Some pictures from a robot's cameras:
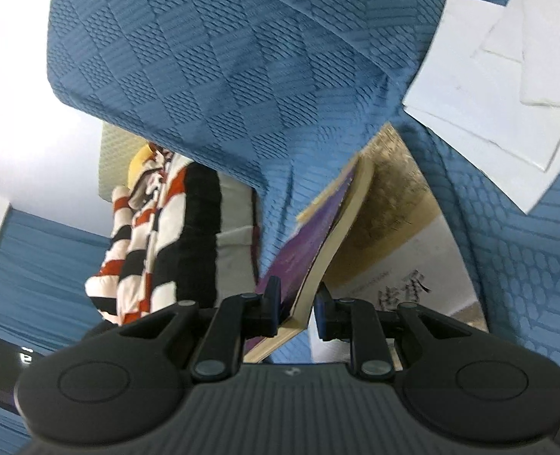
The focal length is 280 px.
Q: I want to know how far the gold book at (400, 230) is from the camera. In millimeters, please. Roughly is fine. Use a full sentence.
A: From the lens, the gold book at (400, 230) is about 238 mm away.
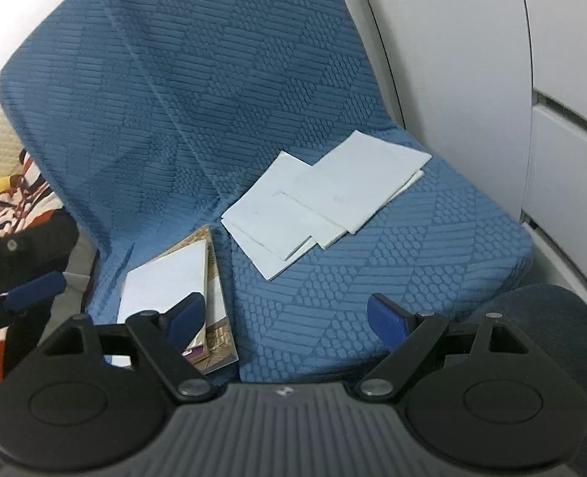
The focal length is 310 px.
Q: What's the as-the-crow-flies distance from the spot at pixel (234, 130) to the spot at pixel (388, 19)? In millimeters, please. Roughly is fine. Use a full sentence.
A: From the spot at pixel (234, 130) to the spot at pixel (388, 19) it is 361 mm.
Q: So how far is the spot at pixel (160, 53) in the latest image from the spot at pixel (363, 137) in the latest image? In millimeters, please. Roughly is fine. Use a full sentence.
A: The real-world distance between the spot at pixel (160, 53) in the latest image and the spot at pixel (363, 137) in the latest image is approximately 393 mm.
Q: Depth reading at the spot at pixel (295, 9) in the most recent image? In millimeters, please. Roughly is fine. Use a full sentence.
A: From the lens, the spot at pixel (295, 9) in the most recent image is about 422 mm away.
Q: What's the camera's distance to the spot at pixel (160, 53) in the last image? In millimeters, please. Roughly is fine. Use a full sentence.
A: Looking through the camera, the spot at pixel (160, 53) in the last image is about 429 mm away.
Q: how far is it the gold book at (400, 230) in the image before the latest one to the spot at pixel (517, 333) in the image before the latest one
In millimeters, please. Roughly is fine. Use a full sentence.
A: Taking depth into account, the gold book at (400, 230) in the image before the latest one and the spot at pixel (517, 333) in the image before the latest one are 136 mm apart.
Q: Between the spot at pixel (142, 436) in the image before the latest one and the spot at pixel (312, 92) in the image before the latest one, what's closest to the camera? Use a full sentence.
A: Of the spot at pixel (312, 92) in the image before the latest one and the spot at pixel (142, 436) in the image before the latest one, the one nearer the lens is the spot at pixel (142, 436) in the image before the latest one.
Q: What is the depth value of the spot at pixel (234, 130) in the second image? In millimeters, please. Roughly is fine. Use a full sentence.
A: The camera sees the spot at pixel (234, 130) in the second image at a depth of 539 mm.
